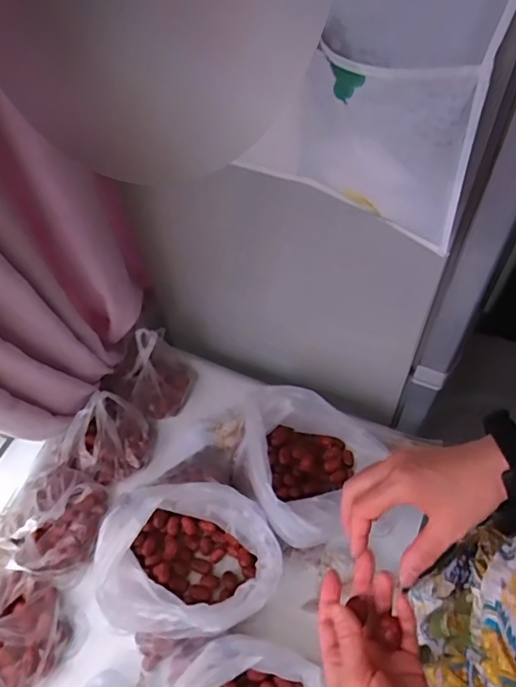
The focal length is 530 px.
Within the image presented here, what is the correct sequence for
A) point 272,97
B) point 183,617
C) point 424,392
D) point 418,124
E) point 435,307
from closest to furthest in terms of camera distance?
point 418,124
point 272,97
point 183,617
point 435,307
point 424,392

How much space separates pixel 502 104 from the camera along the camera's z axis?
0.467m

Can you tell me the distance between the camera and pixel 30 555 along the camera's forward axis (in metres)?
0.770

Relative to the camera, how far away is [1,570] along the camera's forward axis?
784 mm

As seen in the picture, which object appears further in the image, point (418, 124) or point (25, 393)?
point (25, 393)

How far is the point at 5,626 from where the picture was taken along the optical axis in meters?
0.666

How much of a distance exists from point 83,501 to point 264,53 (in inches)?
26.21

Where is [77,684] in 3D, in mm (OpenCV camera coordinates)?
(-244, 462, 724)

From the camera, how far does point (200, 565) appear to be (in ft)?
2.575

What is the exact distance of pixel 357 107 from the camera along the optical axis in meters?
0.456

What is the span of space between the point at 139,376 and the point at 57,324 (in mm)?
223

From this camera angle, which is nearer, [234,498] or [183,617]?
[183,617]

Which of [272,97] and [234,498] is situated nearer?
[272,97]

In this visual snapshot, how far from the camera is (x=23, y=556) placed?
2.545ft

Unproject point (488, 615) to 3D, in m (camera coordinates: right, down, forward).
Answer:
(0.163, 0.192, 0.376)

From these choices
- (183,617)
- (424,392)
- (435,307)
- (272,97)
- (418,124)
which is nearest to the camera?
(418,124)

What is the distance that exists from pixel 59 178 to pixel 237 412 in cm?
48.2

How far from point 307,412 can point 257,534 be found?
18.9cm

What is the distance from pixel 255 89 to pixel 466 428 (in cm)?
124.7

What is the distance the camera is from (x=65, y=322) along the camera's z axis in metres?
0.703

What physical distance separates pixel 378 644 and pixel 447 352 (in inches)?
37.99

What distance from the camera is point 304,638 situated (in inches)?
28.84

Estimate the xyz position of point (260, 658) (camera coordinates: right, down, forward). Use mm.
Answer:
(3, 379, 644)
